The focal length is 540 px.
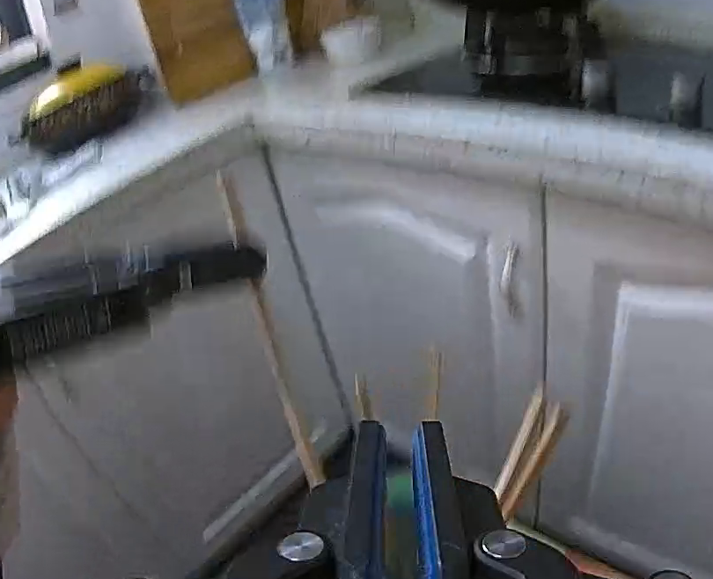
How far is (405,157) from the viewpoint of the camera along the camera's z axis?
583 mm

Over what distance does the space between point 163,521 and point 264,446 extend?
0.241 m

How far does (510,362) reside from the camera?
68.1cm

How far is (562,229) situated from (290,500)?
0.827 meters

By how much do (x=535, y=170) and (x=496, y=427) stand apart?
45.3cm

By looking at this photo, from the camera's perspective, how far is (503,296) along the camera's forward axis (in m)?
0.623

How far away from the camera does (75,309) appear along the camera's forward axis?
13.5cm

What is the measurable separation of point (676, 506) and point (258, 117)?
792 mm

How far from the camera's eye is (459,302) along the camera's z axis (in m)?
0.688

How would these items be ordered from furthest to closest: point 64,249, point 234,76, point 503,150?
point 234,76, point 64,249, point 503,150

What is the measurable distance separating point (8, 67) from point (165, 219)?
0.656 meters

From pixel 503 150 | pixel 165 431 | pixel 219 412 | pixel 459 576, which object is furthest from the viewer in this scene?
pixel 219 412

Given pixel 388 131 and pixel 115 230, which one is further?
pixel 115 230

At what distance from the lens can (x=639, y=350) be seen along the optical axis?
523mm

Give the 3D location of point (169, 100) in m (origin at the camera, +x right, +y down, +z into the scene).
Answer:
(-0.381, -0.381, 1.007)

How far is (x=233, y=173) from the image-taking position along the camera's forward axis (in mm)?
772

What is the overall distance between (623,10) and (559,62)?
0.316 metres

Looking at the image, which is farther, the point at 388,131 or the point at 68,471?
the point at 68,471

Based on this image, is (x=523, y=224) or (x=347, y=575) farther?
(x=523, y=224)

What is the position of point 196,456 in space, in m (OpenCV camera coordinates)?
(-0.274, 0.282, 0.867)

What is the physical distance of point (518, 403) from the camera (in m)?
0.718

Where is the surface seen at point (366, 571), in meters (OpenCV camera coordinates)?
(0.001, 0.041, 0.072)

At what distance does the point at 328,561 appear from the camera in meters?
0.073
